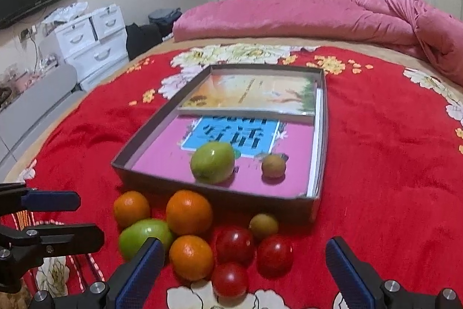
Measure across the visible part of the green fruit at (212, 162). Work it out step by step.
Real size ≈ 4.3 cm
Endpoints: (190, 162), (234, 162)
Size in pixels = 234 − 190 = 44 px
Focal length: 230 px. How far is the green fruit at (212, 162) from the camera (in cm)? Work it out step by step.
Depth = focal length × real size ÷ size in pixels = 230 × 4.3 ÷ 44 = 22.5 cm
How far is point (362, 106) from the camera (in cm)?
29.9
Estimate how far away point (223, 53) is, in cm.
51.2
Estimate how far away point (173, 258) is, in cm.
16.8
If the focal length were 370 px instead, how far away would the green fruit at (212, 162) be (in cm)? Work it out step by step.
Depth = focal length × real size ÷ size in pixels = 370 × 4.3 ÷ 44 = 36.2 cm
